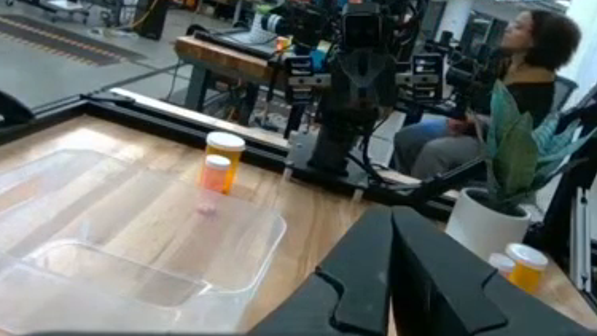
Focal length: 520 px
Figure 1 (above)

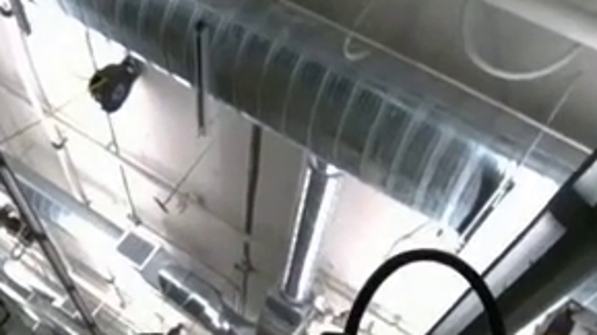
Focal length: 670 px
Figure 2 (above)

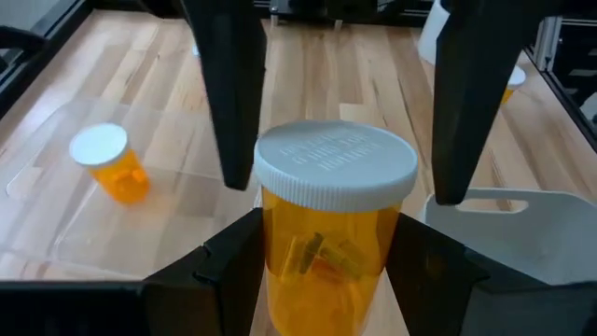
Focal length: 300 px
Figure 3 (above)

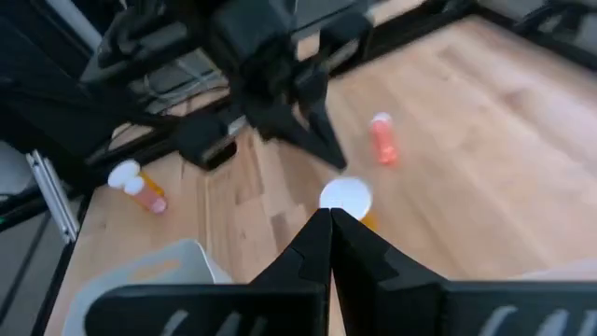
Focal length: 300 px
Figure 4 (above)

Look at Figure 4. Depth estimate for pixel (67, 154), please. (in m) 0.49 m.
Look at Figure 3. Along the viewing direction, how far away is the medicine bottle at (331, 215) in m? 0.07 m.
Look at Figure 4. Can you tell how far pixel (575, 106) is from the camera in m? 0.33 m.
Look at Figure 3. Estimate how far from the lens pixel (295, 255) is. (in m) 0.08 m.
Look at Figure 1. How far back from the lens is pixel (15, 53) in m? 4.06 m.
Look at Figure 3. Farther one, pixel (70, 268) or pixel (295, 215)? Pixel (70, 268).
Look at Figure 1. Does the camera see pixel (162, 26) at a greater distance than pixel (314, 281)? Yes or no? Yes.
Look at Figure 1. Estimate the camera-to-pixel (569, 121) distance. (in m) 0.67 m.
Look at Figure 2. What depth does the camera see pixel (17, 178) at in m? 5.12 m.
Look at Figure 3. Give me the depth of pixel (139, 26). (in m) 0.48 m.
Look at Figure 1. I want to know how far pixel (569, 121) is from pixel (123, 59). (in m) 4.56 m.
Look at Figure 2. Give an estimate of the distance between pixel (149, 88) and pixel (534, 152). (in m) 2.06 m.
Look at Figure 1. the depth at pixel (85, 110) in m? 0.77 m.
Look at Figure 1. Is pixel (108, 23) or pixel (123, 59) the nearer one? Pixel (123, 59).
